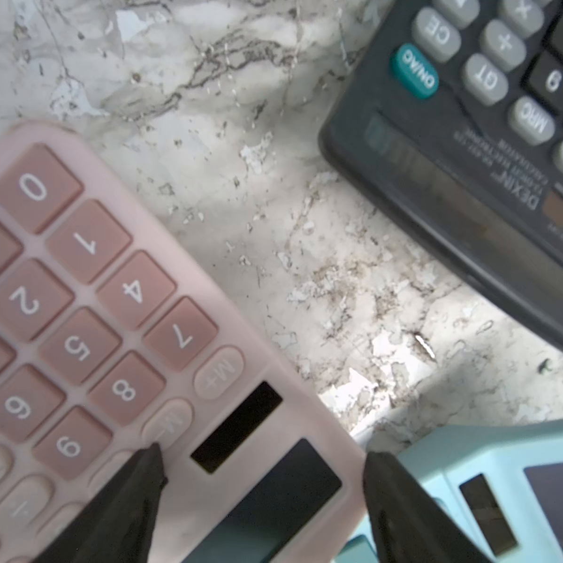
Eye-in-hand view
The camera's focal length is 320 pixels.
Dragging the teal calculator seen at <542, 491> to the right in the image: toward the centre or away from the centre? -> away from the centre
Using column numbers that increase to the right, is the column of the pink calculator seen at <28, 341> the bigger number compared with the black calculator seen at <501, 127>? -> no
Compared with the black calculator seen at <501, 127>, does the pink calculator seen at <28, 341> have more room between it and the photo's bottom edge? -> no
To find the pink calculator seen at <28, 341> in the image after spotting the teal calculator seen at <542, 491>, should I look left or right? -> left
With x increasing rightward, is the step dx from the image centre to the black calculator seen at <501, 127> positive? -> yes
